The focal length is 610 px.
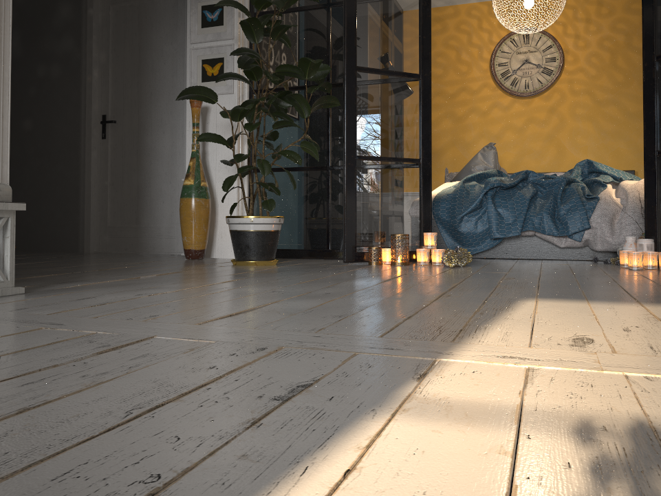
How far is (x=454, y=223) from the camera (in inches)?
169

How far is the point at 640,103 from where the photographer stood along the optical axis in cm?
593

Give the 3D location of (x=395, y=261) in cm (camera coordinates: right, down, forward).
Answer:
(38, 8, 362)

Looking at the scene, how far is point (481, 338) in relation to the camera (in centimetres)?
137

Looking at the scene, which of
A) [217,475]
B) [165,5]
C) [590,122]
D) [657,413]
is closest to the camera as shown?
[217,475]

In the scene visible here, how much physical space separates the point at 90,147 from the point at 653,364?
4858 mm

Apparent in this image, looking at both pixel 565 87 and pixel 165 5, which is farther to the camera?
pixel 565 87

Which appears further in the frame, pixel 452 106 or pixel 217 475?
pixel 452 106

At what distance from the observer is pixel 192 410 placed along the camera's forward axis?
0.84 meters

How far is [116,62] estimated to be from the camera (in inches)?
199

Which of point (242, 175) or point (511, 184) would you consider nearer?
point (242, 175)

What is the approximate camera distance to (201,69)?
4.35 meters

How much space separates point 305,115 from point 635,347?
289cm

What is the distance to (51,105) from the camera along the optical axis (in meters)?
5.15

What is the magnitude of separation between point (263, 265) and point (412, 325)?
2167 mm

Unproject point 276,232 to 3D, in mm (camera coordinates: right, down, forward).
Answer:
(-327, -92, 3654)

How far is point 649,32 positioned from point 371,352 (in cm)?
325

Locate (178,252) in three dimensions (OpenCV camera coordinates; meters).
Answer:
(-1.22, 0.04, 4.89)

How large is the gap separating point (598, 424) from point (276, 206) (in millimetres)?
3688

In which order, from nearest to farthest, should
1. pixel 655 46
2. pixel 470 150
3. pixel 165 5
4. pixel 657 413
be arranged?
pixel 657 413 < pixel 655 46 < pixel 165 5 < pixel 470 150

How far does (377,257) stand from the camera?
3820 millimetres

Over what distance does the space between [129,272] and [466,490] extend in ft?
8.98

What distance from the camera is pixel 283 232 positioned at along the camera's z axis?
4357 millimetres
